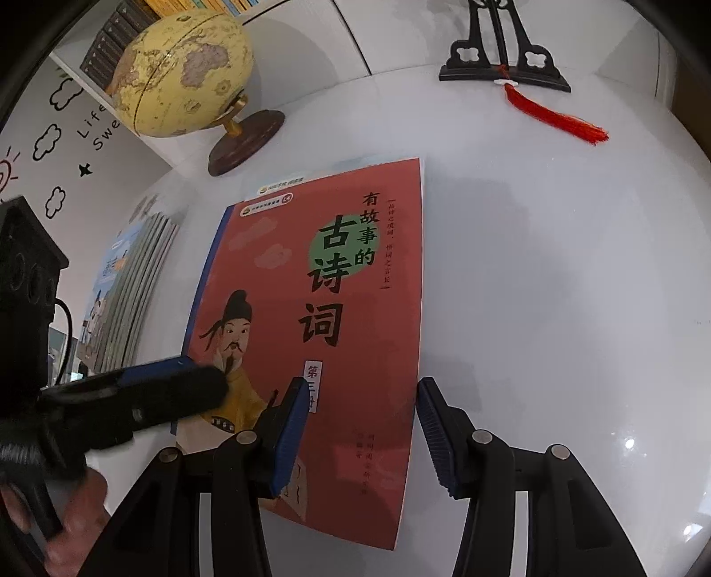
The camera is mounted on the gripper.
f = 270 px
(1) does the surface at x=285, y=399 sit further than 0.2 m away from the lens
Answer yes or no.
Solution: no
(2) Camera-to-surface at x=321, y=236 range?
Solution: 0.17 m
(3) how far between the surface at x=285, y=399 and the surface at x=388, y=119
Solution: 0.26 m
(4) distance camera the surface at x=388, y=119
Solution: 0.22 m
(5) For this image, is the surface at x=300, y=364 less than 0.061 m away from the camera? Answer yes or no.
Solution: no
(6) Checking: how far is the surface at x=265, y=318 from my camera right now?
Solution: 0.17 m
